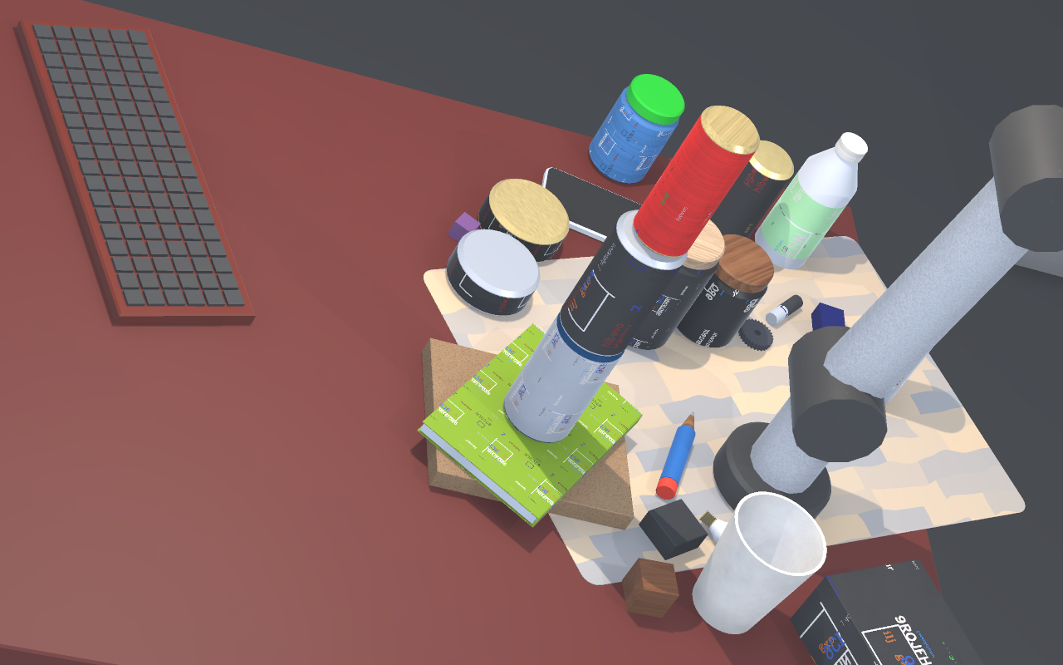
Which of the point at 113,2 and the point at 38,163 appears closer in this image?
the point at 38,163

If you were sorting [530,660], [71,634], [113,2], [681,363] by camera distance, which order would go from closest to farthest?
[71,634], [530,660], [681,363], [113,2]

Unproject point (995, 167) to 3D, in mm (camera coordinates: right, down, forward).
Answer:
(387, -137, 2216)

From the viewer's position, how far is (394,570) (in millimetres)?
2236

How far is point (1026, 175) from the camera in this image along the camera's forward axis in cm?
216.3

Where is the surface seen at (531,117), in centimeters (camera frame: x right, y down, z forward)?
(0.1, -31.7, 392.4)

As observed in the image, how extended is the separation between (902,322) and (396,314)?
1.532 ft

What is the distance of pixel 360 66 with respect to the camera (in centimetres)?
383.4

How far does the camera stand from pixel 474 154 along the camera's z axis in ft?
8.66

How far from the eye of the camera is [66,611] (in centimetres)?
206.6

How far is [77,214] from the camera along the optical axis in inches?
92.65

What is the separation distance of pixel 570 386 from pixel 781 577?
0.24 m

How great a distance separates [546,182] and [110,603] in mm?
747

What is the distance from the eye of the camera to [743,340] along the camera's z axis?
2622 mm

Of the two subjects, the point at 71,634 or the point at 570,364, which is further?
the point at 570,364

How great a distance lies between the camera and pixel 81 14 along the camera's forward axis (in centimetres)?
253.0

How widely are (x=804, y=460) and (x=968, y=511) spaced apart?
260mm
